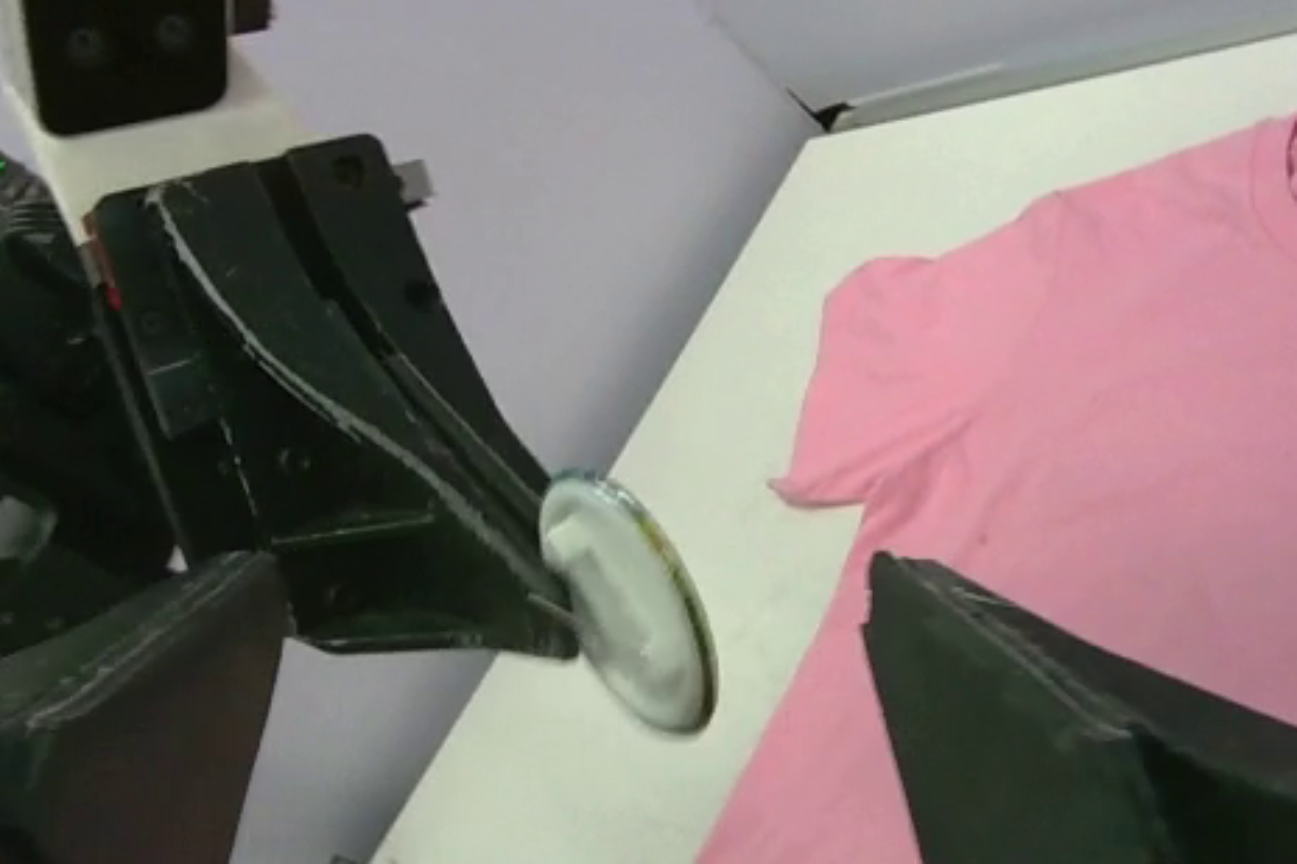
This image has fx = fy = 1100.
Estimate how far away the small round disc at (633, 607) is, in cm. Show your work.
Real size ≈ 4.1 cm
Edge pixels: (580, 473), (683, 730)
Size in pixels = √((683 - 580)² + (730 - 473)²) = 277 px
Distance = focal length × real size / size in pixels = 1100 × 4.1 / 277 = 16.3 cm
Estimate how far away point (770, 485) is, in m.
0.692
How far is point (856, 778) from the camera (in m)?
0.515
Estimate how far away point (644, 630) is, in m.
0.164
